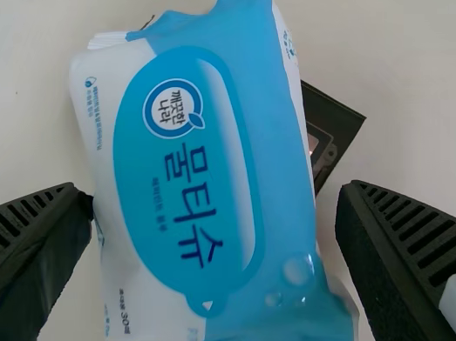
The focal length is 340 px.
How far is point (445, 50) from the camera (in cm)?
14.3
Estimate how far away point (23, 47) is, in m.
0.175
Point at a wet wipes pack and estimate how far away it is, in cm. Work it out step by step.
Position in the image: (188, 101)
Edge pixels: (95, 215), (311, 169)
Span in the image = √((311 - 95)² + (215 - 169)²) = 221 px
True span ≈ 7.3 cm
Distance = focal length · true span / span in the image = 340 · 7.3 / 221 = 11.2 cm
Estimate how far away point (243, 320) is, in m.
0.105
